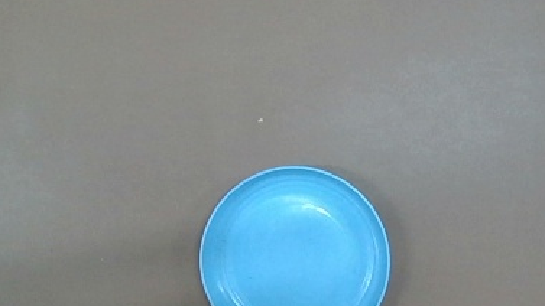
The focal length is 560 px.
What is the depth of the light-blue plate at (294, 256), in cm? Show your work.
True span ~ 19.9 cm
Opposite edges: (200, 260), (389, 260)
Span in the image = 389 - 200 = 189 px
Distance = focal length * true span / span in the image = 560 * 19.9 / 189 = 59.0 cm
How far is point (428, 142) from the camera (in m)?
0.590
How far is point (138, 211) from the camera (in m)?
0.608
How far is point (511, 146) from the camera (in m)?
0.586
